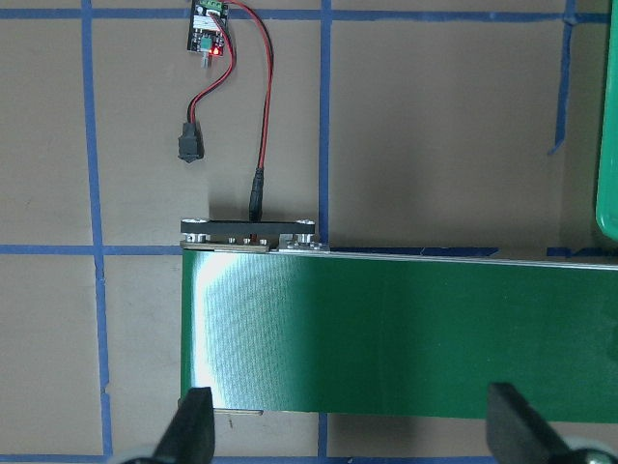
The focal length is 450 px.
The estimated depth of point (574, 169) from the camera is 466 mm.
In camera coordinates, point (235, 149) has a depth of 462 mm.
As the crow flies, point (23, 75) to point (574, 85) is 561 mm.
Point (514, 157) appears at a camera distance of 465 mm.
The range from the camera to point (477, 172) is 466 mm.
